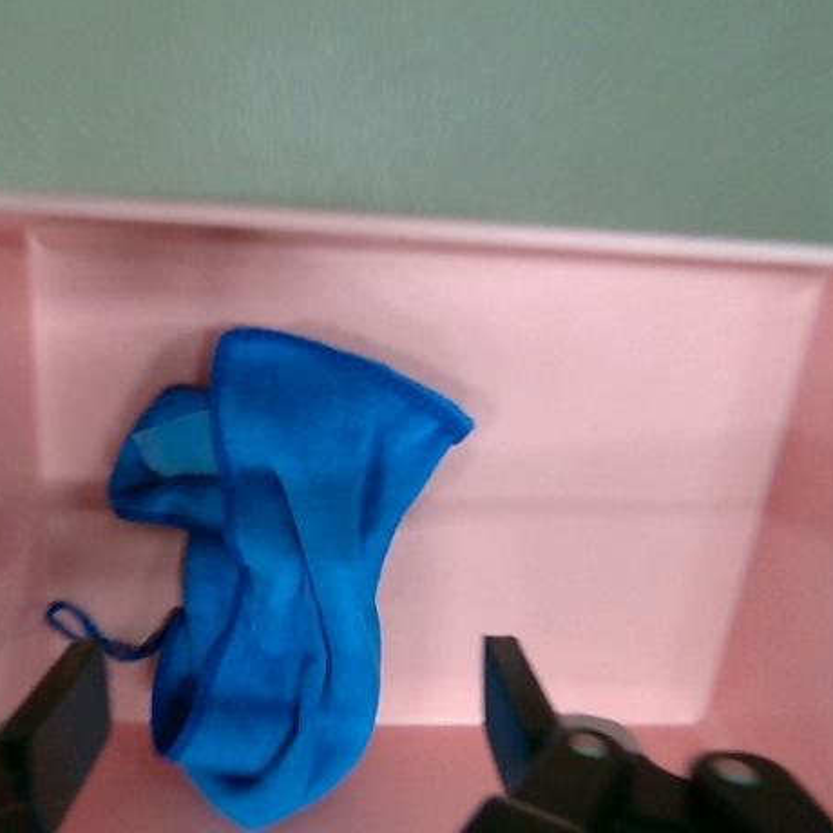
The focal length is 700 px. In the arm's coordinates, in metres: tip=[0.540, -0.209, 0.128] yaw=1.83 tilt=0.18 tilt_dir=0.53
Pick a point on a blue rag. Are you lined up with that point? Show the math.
Blue rag: at (290, 469)
Going straight down, the gripper lands at: (295, 501)
Offset right in the picture ≈ -0.001 m
Offset up in the picture ≈ 0.011 m
Picture right, in the arm's axes = (cos(yaw), sin(yaw)) = (cos(1.83), sin(1.83)) = (-0.256, 0.967)
Picture up, in the arm's axes = (-sin(yaw), cos(yaw)) = (-0.967, -0.256)
Move = offset right × picture right + offset up × picture up = -0.001 × (-0.256, 0.967) + 0.011 × (-0.967, -0.256) = (-0.010, -0.004) m
Goal = tip + move = (0.540, -0.209) + (-0.010, -0.004) = (0.530, -0.213) m
Distance to move = √((-0.010)² + (-0.004)²) = 0.011 m
Lined up (within 0.02 m)? 0.011 < 0.02, so yes
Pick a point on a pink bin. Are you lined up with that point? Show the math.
Pink bin: at (676, 502)
Going straight down, the gripper lands at: (295, 501)
Offset right in the picture ≈ 0.160 m
Offset up in the picture ≈ -0.023 m
Picture right, in the arm's axes = (cos(yaw), sin(yaw)) = (cos(1.83), sin(1.83)) = (-0.256, 0.967)
Picture up, in the arm's axes = (-sin(yaw), cos(yaw)) = (-0.967, -0.256)
Move = offset right × picture right + offset up × picture up = 0.160 × (-0.256, 0.967) + (-0.023) × (-0.967, -0.256) = (-0.019, 0.161) m
Goal = tip + move = (0.540, -0.209) + (-0.019, 0.161) = (0.521, -0.048) m
Distance to move = √((-0.019)² + 0.161²) = 0.162 m
Lined up (within 0.02 m)? 0.162 ≥ 0.02, so no
